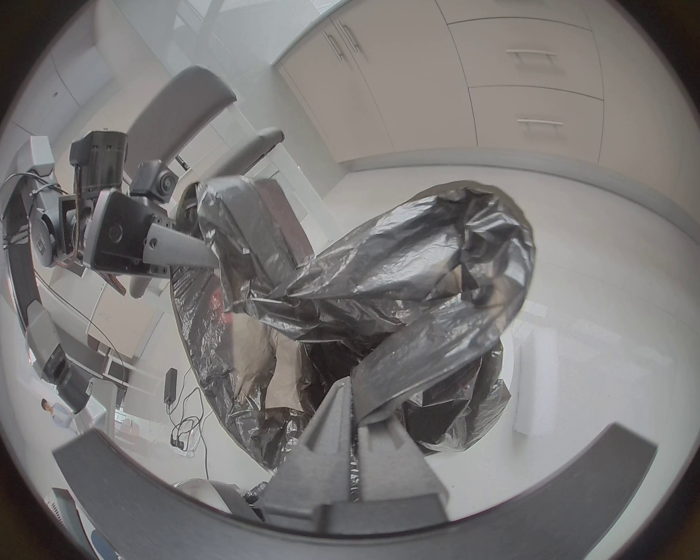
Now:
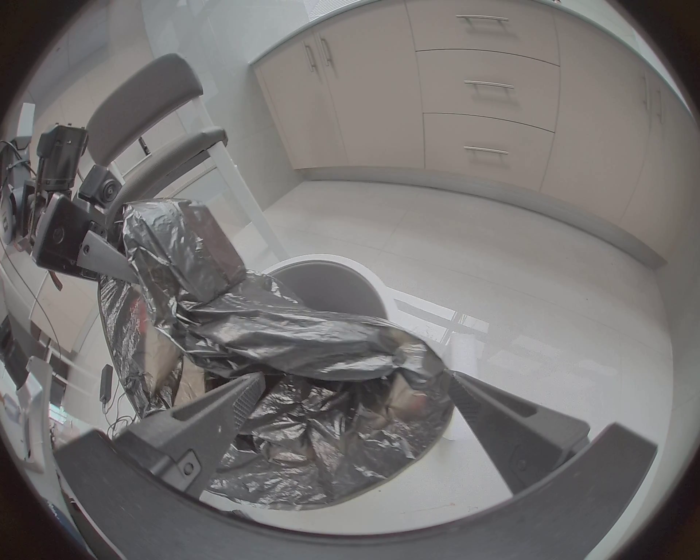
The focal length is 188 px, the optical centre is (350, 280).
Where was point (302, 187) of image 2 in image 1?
[348, 179]
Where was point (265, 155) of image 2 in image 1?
[306, 152]
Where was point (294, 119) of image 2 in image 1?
[330, 111]
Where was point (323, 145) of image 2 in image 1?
[365, 134]
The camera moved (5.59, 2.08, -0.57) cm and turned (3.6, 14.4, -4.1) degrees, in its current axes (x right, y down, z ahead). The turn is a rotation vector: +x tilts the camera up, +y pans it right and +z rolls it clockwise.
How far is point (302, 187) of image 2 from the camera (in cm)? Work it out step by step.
In image 1: (348, 179)
Lens distortion: too large to triangulate
Estimated depth ≈ 109.2 cm
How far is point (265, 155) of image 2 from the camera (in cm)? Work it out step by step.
In image 1: (306, 152)
Lens distortion: too large to triangulate
Estimated depth ≈ 86.6 cm
